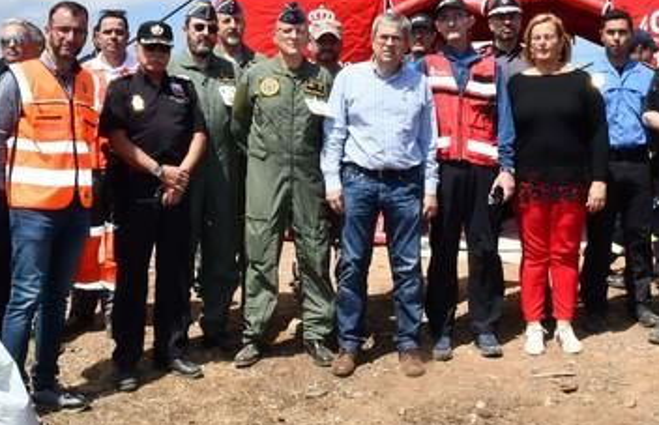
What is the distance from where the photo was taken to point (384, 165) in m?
4.42

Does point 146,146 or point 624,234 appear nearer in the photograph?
point 146,146

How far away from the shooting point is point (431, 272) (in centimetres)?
485

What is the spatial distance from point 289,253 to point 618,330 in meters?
3.14

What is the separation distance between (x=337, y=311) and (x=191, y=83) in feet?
4.53

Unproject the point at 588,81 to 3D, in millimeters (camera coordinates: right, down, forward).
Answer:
(1351, -681, 4575)

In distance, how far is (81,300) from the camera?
18.4 ft

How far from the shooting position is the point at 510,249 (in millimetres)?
7687

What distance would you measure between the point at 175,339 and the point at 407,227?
4.46 feet

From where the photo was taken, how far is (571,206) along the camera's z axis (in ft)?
15.2

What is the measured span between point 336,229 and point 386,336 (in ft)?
2.29

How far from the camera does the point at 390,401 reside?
430cm

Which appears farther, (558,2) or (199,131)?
(558,2)

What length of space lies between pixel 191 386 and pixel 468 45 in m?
2.27

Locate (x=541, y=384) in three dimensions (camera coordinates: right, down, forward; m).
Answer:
(1.05, 0.85, 4.45)

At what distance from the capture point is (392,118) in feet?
14.5

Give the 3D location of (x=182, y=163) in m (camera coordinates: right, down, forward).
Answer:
(-0.70, -0.24, 4.37)

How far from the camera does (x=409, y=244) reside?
457 centimetres

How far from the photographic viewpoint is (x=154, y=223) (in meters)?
4.40

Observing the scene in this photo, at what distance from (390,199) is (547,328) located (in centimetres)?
144

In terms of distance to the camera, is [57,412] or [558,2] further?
[558,2]

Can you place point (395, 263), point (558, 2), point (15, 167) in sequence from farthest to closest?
point (558, 2)
point (395, 263)
point (15, 167)

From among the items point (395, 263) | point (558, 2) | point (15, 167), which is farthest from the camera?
point (558, 2)
